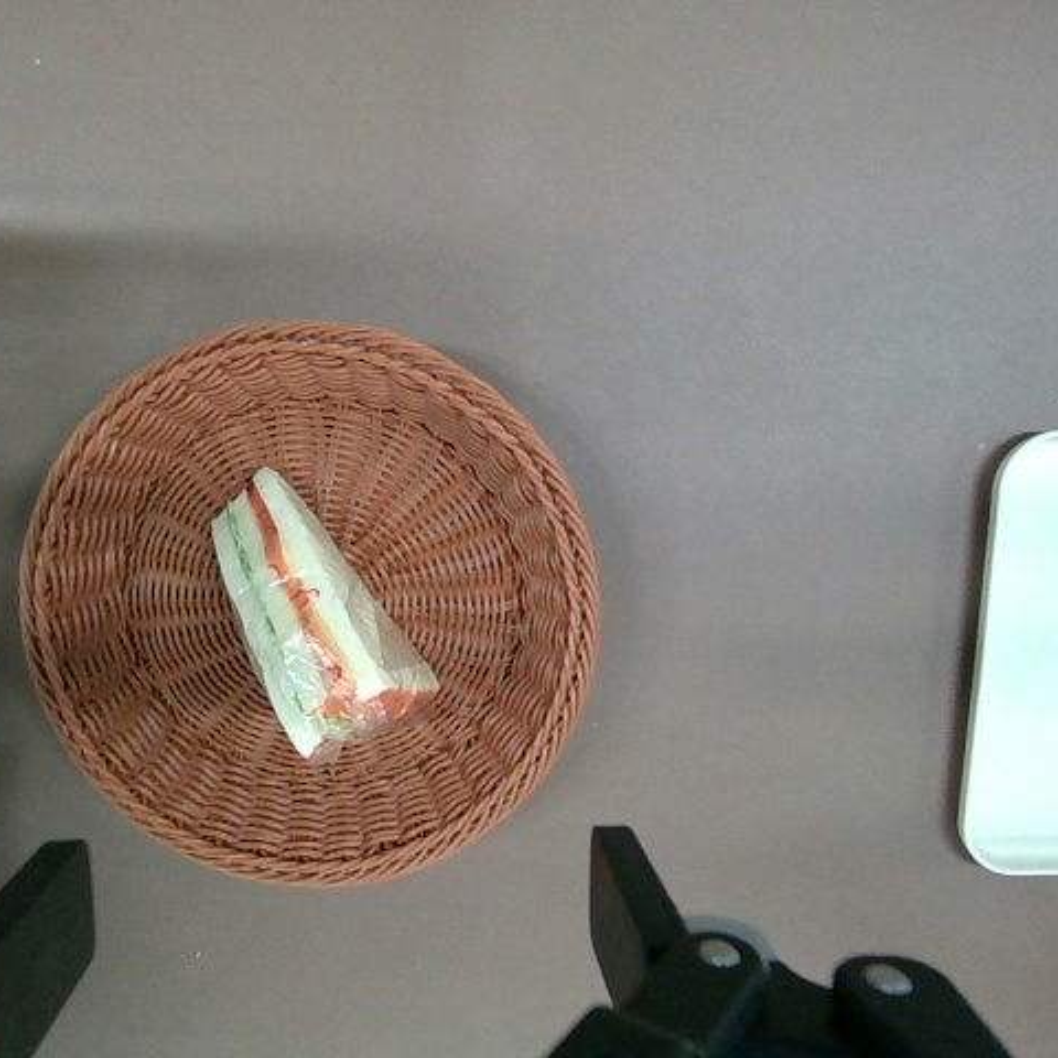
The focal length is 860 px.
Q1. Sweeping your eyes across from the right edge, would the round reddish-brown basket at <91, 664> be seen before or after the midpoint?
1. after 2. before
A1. 1. after

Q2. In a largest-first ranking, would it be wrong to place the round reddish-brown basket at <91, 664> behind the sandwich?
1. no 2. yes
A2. 2. yes

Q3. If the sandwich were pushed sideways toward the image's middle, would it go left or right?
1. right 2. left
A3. 1. right

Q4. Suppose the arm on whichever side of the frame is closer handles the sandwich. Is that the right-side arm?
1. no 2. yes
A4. 1. no

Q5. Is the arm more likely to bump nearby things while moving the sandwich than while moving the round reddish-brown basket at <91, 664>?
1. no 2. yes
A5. 1. no

